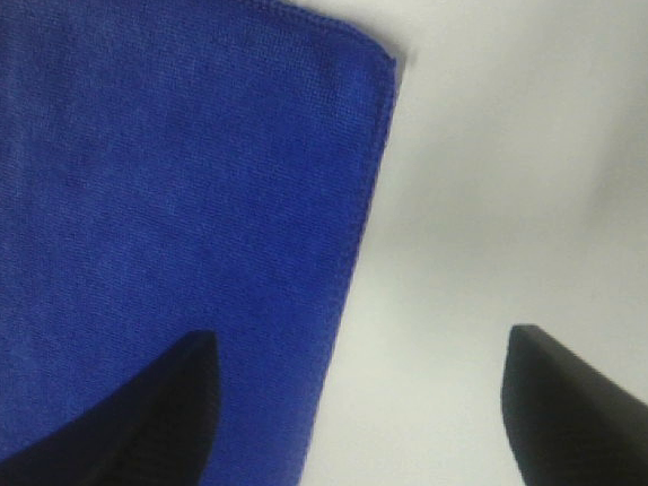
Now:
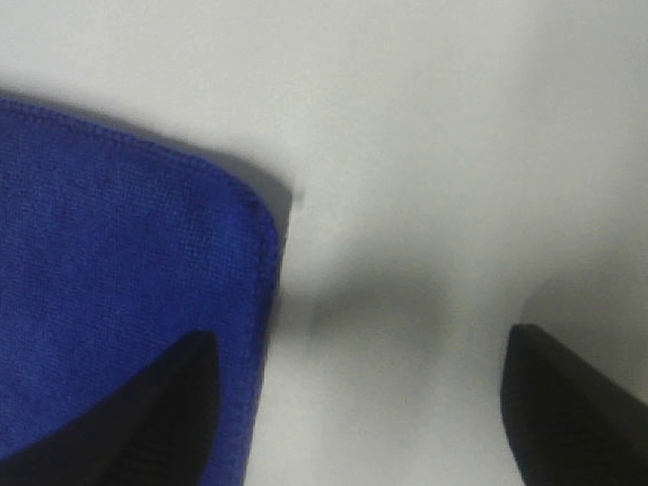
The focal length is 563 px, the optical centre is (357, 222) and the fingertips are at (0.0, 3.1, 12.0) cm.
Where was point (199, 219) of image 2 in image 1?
[328, 75]
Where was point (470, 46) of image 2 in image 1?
out of view
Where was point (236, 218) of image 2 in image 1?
[360, 73]
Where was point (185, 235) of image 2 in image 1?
[317, 87]
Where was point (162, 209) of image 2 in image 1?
[298, 65]
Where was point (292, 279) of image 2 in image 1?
[401, 128]
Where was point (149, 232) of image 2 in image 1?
[286, 84]
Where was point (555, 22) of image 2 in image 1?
out of view
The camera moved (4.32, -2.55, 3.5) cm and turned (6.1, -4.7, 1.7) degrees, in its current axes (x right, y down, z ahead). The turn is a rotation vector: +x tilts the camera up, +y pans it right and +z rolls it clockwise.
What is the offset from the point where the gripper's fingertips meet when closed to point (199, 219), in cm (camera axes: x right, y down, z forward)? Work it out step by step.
Match in image 1: (328, 75)
Lens distortion: small
Corrected for the turn = (328, 75) rotated by (-6.1, 4.7, -1.7) degrees = (371, 138)
Shift in x = 371 − 199 = 172 px
Pixels from centre = 371 − 357 = 14 px
Depth = (focal length × move right − pixels from centre × move ahead) / shift = (563 × 4.32 − 14 × 3.5) / 172 = (2432.16 − 49) / 172 = 2383.16 / 172 = 13.9 cm
Right of the camera = (x − centre x) × depth / focal length = (199 − 357) × 13.9 / 563 = -3.9 cm
Down from the camera = (y − centre y) × depth / focal length = (219 − 222) × 13.9 / 563 = -0.1 cm
Offset = (right, down, depth) − fingertips = (-3.9, -0.1, 13.9) − (0.0, 3.1, 12.0) = (-3.9, -3.2, 1.9) cm
If I closed now, would that point be between the fingertips? no
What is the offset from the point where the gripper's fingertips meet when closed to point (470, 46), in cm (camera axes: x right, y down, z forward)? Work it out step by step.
Match in image 1: out of view, so can't triangulate
Estimated depth ≈ 12.1 cm
Right of the camera = (x − centre x) × depth / focal length = (470 − 357) × 12.1 / 563 = 2.4 cm
Down from the camera = (y − centre y) × depth / focal length = (46 − 222) × 12.1 / 563 = -3.8 cm
Offset = (right, down, depth) − fingertips = (2.4, -3.8, 12.1) − (0.0, 3.1, 12.0) = (2.4, -6.9, 0.1) cm
If I closed now, would that point be between the fingertips? no
